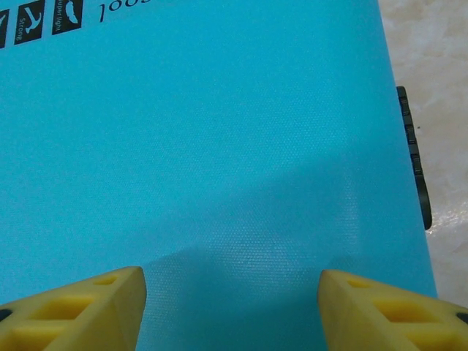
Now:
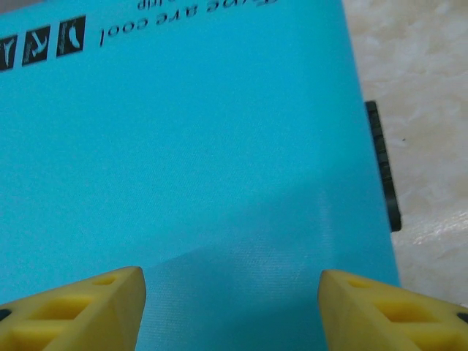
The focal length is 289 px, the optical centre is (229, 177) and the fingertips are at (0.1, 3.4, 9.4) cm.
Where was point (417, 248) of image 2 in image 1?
[432, 241]
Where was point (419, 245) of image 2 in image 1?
[434, 238]
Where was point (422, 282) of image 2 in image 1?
[437, 277]
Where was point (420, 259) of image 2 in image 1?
[435, 252]
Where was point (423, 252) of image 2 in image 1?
[437, 245]
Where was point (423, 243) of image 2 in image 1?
[438, 236]
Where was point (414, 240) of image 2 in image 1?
[429, 232]
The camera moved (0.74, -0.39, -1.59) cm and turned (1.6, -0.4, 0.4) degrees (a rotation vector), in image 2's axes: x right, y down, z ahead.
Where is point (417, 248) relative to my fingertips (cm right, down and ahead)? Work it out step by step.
In image 1: (432, 241)
Lens distortion: small
Corrected for the turn = (432, 241) rotated by (-1.6, 0.4, -0.4) degrees = (437, 248)
Disparity in x = 437 - 417 = 20 px
Pixels from centre = 437 - 229 = 208 px
Depth = (focal length × move right - pixels from centre × move ahead) / disparity = (289 × 0.74 - 208 × (-1.59)) / 20 = (213.86 - (-330.72)) / 20 = 544.58 / 20 = 27.2 cm
Right of the camera ≈ 18.0 cm
Down from the camera ≈ 6.8 cm
Offset = (right, down, depth) - fingertips = (18.0, 6.8, 27.2) - (0.1, 3.4, 9.4) = (17.9, 3.4, 17.8) cm
Between the fingers? no
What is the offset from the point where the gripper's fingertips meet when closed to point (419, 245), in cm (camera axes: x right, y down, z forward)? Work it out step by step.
In image 1: (434, 238)
Lens distortion: small
Corrected for the turn = (434, 238) rotated by (-1.6, 0.4, -0.4) degrees = (439, 245)
Disparity in x = 439 - 419 = 20 px
Pixels from centre = 439 - 229 = 210 px
Depth = (focal length × move right - pixels from centre × move ahead) / disparity = (289 × 0.74 - 210 × (-1.59)) / 20 = (213.86 - (-333.9)) / 20 = 547.76 / 20 = 27.4 cm
Right of the camera ≈ 18.3 cm
Down from the camera ≈ 6.5 cm
Offset = (right, down, depth) - fingertips = (18.3, 6.5, 27.4) - (0.1, 3.4, 9.4) = (18.2, 3.1, 18.0) cm
Between the fingers? no
